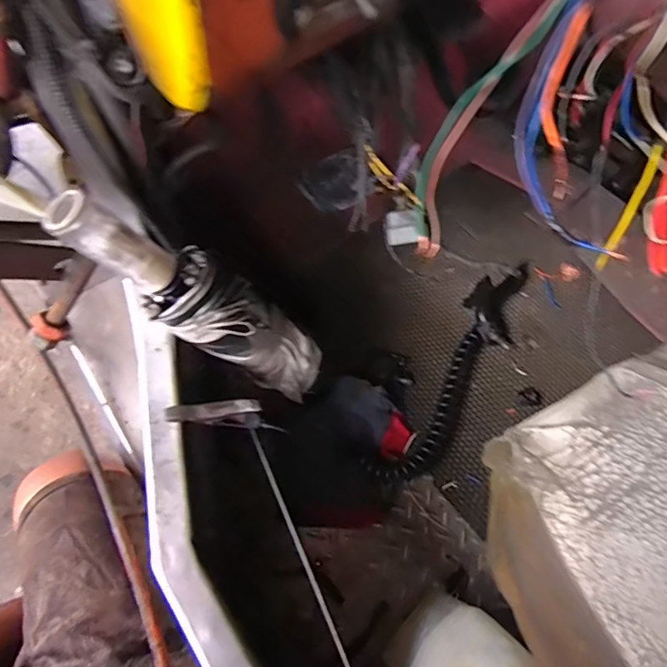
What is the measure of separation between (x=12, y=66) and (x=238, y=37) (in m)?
0.153

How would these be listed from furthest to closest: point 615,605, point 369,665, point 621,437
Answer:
point 369,665
point 621,437
point 615,605

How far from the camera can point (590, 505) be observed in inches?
9.06

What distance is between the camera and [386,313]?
2.124ft

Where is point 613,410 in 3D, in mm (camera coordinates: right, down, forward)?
(152, 42, 258)

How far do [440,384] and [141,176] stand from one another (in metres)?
0.400

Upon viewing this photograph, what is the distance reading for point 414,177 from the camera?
42.3 centimetres

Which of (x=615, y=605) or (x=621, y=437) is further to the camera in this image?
(x=621, y=437)

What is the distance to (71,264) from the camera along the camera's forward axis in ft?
1.537

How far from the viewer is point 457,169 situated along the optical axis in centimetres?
75.9

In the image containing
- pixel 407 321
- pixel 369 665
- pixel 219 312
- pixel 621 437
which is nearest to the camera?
pixel 621 437

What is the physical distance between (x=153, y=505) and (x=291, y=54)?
11.72 inches

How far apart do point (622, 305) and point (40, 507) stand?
0.746 m

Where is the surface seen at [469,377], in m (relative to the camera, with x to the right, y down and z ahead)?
(0.169, 0.054, 0.597)

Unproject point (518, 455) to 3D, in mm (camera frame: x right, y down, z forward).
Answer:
(103, 68, 265)

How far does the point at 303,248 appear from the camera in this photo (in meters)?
0.718

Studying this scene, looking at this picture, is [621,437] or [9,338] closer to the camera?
[621,437]

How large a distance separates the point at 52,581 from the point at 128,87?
0.451m

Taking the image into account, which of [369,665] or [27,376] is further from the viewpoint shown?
[27,376]

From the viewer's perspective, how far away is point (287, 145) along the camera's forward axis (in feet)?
2.157

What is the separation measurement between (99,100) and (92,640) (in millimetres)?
443

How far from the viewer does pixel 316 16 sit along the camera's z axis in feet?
0.821

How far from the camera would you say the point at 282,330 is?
0.465 m
